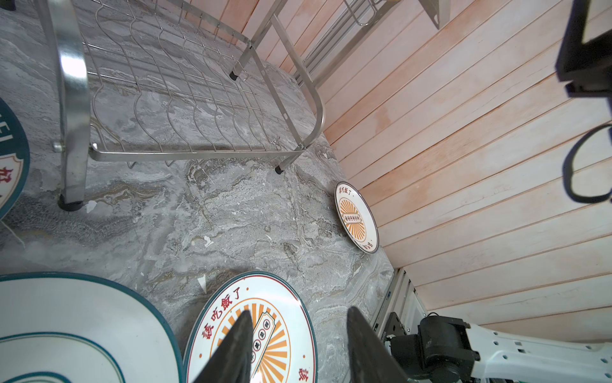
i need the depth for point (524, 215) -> about 537 millimeters
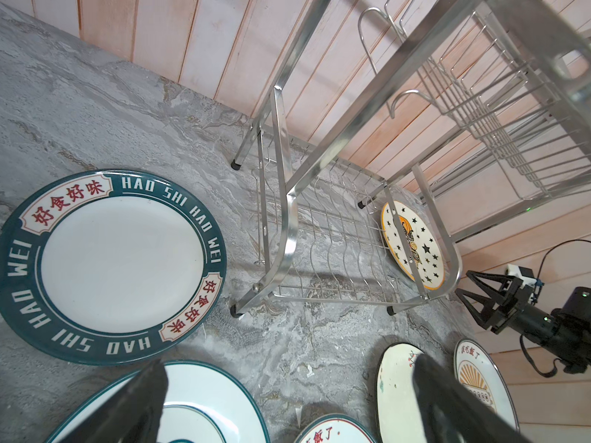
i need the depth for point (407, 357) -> about 423 millimeters
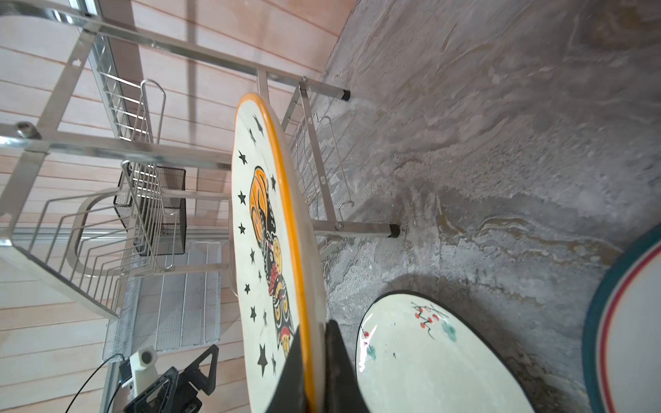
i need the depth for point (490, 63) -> about 196 millimeters
